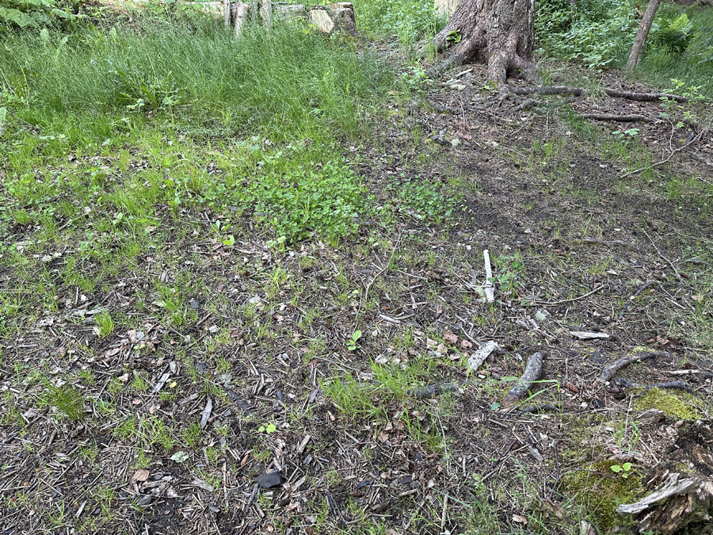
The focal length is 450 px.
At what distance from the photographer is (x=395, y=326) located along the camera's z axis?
3295 millimetres

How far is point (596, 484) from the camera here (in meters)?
2.24

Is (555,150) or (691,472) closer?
(691,472)

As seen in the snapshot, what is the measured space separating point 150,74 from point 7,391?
430 cm

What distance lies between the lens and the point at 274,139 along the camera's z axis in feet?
16.4

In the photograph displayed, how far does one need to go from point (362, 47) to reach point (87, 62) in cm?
381

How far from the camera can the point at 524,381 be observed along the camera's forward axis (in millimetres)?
2828

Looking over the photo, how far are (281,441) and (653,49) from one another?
320 inches

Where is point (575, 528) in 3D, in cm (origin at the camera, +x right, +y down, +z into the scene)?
(105, 124, 214)

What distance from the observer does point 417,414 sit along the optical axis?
2719 mm

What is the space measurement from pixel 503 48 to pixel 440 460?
5.48 meters

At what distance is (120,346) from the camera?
10.6ft

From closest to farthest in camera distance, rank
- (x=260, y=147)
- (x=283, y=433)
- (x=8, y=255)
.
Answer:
(x=283, y=433), (x=8, y=255), (x=260, y=147)

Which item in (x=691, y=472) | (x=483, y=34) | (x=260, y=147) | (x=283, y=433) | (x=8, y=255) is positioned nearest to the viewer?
(x=691, y=472)

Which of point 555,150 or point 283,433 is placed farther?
point 555,150

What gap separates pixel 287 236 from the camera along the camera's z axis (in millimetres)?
4020

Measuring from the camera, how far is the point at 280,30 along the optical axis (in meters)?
6.38

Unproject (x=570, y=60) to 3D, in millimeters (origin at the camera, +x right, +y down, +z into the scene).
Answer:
(3152, -3041, 6586)

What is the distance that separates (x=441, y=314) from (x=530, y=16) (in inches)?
188

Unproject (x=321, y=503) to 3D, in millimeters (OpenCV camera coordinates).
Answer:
(-188, 1259, 2389)

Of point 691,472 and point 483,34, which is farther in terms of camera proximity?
point 483,34

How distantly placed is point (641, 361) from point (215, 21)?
23.8 ft

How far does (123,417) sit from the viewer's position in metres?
2.83
